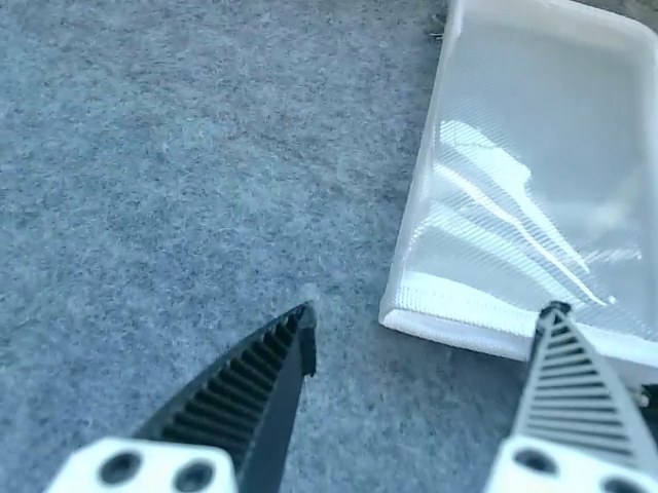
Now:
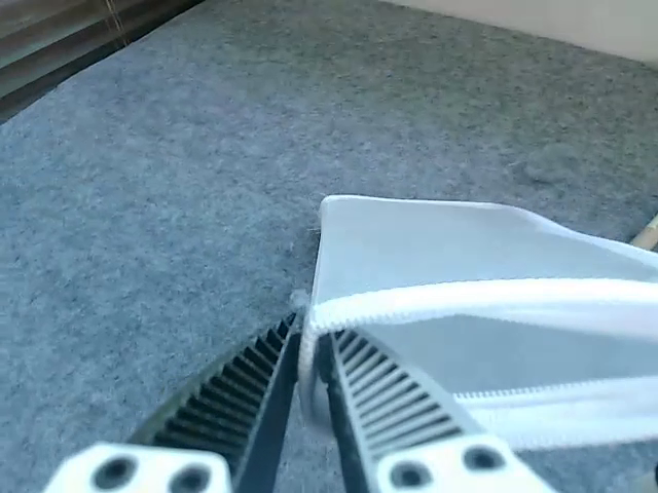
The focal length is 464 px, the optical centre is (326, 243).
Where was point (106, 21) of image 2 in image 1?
out of view
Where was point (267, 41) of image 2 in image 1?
out of view
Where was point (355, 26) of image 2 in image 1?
out of view
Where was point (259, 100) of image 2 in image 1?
out of view
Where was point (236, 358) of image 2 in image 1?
on the gripper
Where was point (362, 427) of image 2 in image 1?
on the gripper
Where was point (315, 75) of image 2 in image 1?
out of view
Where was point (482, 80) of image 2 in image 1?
out of view
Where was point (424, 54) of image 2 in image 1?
out of view
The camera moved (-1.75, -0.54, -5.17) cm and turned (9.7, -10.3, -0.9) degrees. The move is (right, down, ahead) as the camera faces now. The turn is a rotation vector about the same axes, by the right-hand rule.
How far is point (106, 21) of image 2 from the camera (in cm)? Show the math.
In image 1: out of view, so can't triangulate
Depth ≈ 50.2 cm
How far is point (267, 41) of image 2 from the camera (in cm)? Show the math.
In image 1: out of view, so can't triangulate
Depth ≈ 47.7 cm
